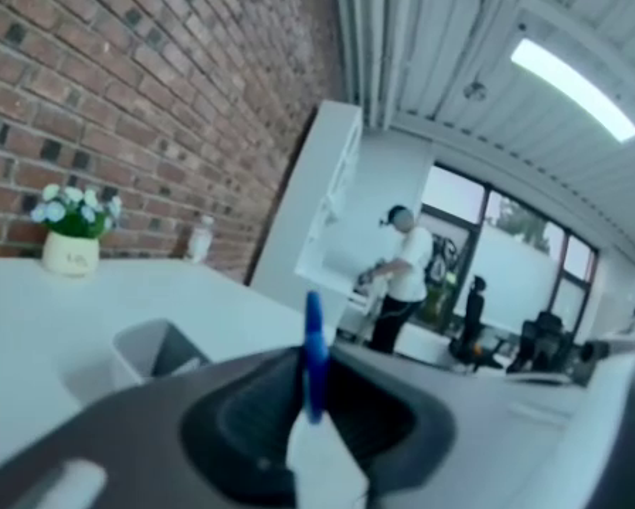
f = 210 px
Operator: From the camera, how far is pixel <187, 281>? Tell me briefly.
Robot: 0.56 m, roughly.
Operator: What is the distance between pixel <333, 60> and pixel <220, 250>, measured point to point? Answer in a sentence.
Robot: I get 1.56 m.
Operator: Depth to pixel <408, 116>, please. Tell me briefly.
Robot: 2.29 m from the camera.
